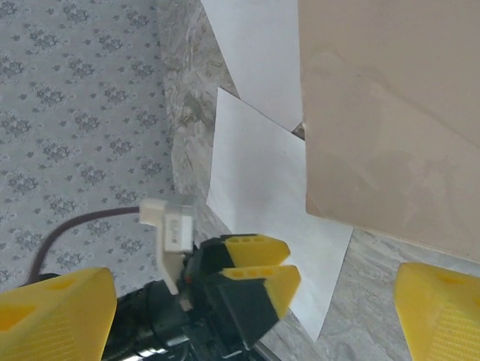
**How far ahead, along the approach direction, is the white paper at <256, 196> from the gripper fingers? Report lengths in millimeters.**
320 mm

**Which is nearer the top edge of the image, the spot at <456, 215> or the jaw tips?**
the spot at <456, 215>

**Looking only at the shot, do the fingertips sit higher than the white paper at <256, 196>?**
no

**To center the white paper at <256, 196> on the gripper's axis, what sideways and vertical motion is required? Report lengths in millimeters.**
7 mm right, 176 mm down

